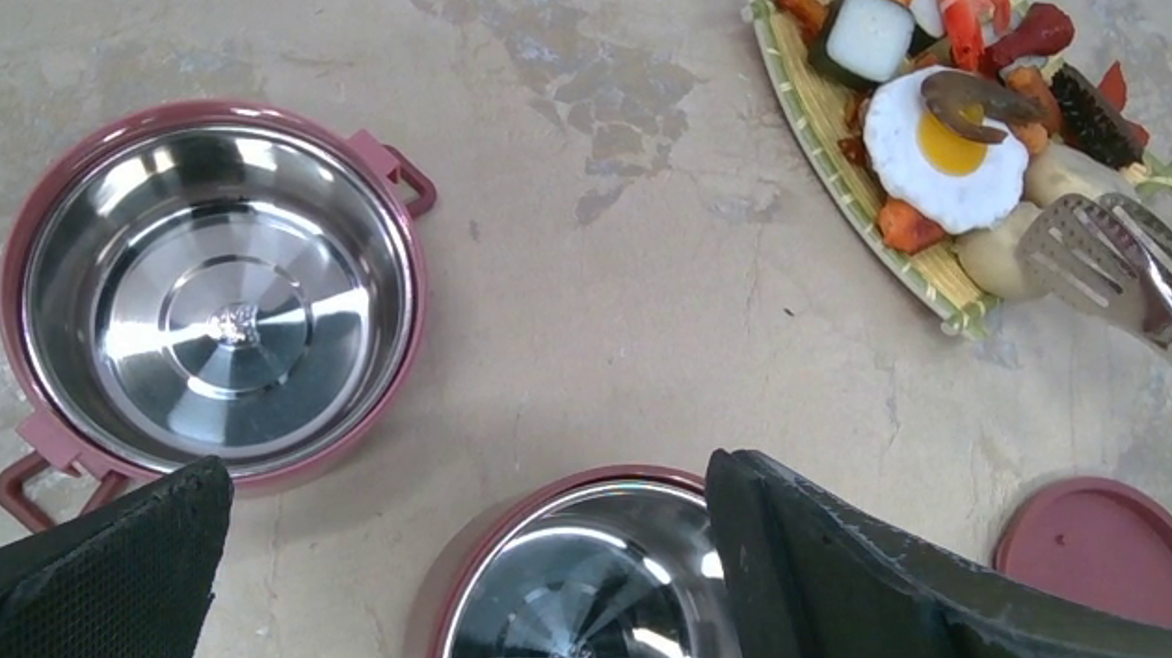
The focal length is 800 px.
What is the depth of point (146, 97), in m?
0.358
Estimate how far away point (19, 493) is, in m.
0.304
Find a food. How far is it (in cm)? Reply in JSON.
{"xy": [944, 145], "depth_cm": 41.1}
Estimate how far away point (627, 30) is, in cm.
43.6
